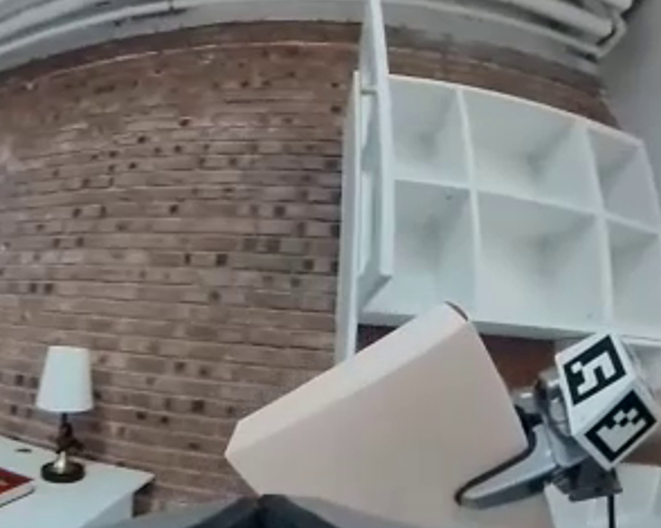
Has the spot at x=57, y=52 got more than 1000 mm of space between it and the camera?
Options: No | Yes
Yes
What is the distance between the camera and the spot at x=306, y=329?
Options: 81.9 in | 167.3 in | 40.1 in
40.1 in
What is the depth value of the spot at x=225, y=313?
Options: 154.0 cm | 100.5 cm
100.5 cm
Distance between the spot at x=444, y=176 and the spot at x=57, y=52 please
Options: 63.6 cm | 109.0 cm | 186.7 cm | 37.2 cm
186.7 cm
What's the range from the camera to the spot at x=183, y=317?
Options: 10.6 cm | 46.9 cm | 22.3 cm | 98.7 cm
98.7 cm
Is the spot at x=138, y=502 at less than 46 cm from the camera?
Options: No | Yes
No
